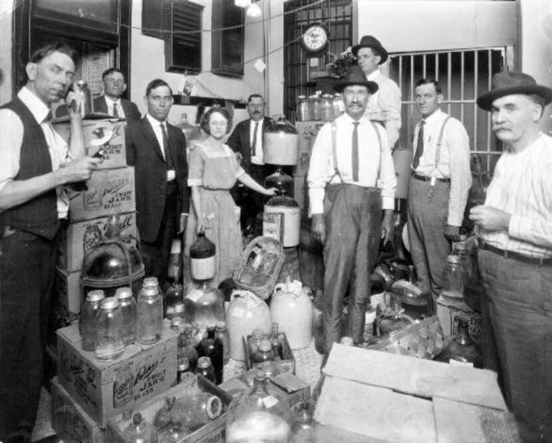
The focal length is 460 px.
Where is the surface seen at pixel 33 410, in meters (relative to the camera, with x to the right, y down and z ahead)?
(-1.31, 1.02, 2.48)

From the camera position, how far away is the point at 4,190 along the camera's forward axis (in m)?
2.19

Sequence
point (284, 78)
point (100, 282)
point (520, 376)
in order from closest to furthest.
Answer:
1. point (520, 376)
2. point (100, 282)
3. point (284, 78)

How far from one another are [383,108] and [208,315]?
2.68m

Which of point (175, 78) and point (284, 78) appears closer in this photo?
point (175, 78)

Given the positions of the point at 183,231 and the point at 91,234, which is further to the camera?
the point at 183,231

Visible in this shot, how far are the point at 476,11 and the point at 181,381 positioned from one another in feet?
19.7

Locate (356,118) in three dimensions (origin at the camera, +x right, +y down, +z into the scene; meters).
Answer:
(0.62, -0.79, 3.50)

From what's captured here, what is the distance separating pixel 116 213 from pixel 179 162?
1182 mm

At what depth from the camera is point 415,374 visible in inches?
53.0

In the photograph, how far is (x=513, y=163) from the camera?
2285 mm

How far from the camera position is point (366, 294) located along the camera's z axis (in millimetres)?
3420

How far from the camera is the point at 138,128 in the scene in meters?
4.03

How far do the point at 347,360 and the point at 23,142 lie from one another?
6.21 feet

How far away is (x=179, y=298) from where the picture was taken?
3.88 metres

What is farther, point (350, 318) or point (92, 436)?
point (350, 318)

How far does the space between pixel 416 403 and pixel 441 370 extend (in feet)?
0.62

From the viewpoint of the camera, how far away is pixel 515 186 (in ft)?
7.38

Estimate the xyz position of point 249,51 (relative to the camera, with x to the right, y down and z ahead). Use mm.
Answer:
(-451, -2916, 7859)

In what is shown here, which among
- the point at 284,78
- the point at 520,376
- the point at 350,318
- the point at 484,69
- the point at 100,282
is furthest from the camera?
the point at 284,78

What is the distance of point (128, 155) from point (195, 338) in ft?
5.74

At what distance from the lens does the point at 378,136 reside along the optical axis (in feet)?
11.5

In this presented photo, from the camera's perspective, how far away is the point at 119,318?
7.59 feet
